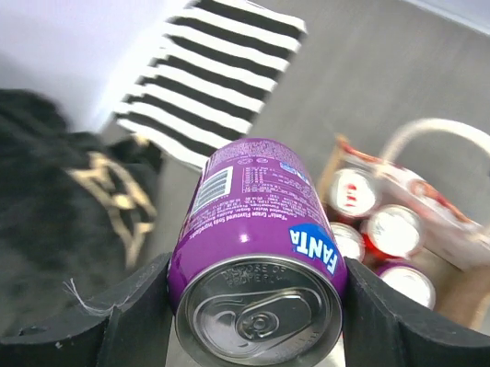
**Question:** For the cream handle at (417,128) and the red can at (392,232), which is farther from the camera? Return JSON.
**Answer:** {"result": "red can"}

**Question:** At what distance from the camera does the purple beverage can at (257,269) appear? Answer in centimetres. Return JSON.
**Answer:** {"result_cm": 10.6}

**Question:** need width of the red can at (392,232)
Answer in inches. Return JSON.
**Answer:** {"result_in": 2.5}

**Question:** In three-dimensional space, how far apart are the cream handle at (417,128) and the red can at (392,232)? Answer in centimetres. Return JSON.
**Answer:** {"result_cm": 12.2}

